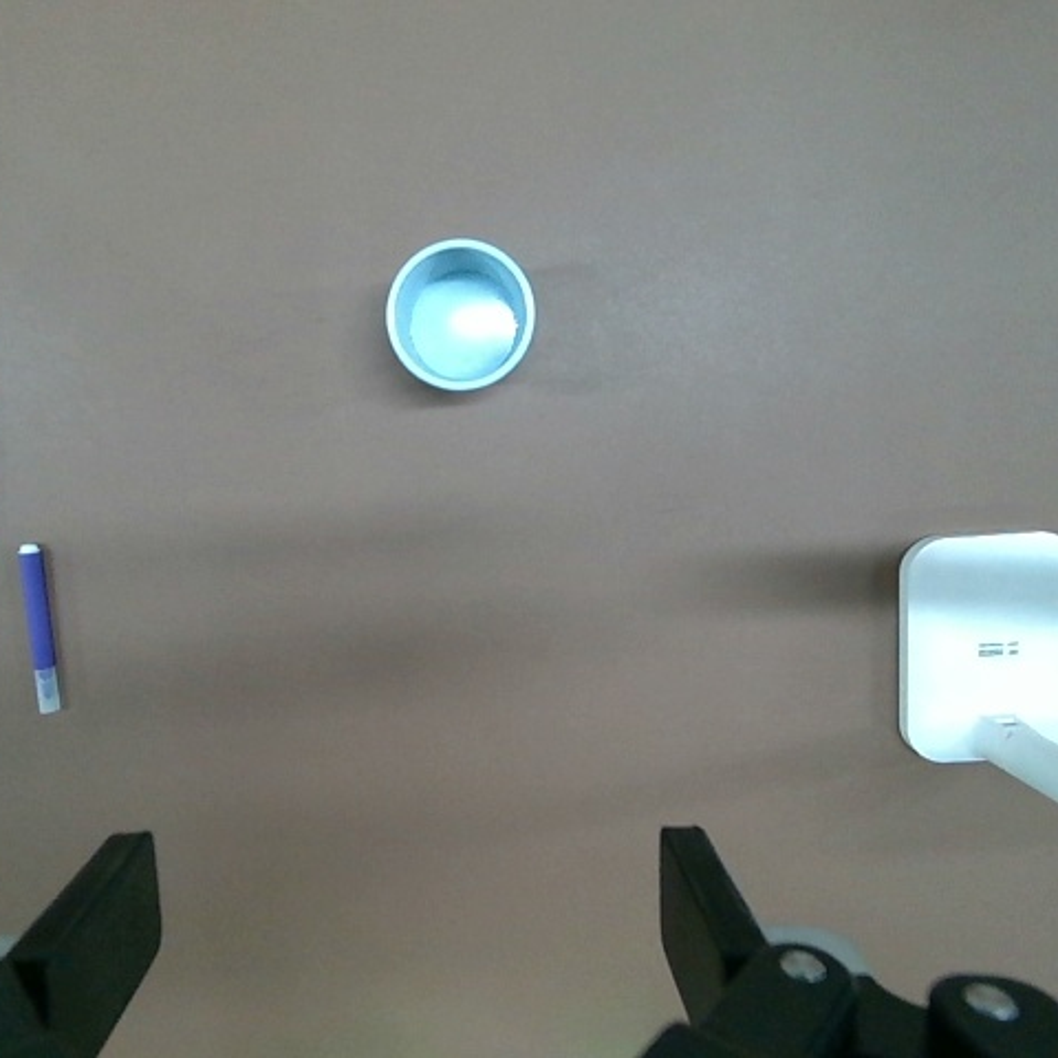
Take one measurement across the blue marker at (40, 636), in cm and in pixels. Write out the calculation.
True size ≈ 13.4 cm
Edges: (29, 545), (51, 714)
Apparent size = √((51 - 29)² + (714 - 545)²) = 170 px
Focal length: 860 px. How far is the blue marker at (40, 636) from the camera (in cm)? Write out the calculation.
Depth = focal length × true size / apparent size = 860 × 13.4 / 170 = 67.8 cm
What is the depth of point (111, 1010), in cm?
12.7
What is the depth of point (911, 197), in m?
0.586
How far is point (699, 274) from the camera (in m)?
0.601
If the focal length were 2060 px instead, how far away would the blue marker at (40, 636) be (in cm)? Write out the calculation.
Depth = focal length × true size / apparent size = 2060 × 13.4 / 170 = 162.4 cm
